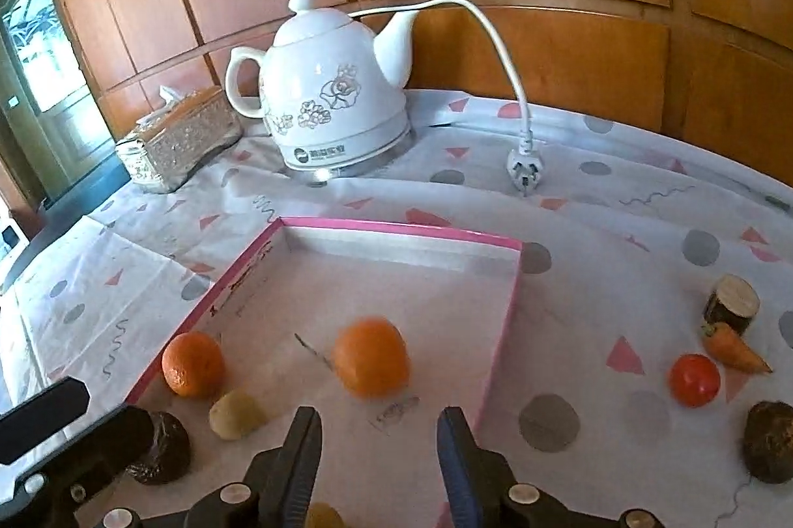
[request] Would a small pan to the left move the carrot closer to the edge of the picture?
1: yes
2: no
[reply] 1
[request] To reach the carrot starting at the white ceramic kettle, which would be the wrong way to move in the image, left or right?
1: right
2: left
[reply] 2
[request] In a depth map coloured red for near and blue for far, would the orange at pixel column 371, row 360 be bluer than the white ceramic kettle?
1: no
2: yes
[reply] 1
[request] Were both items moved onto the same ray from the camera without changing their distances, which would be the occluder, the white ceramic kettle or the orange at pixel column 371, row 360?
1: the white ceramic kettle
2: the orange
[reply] 2
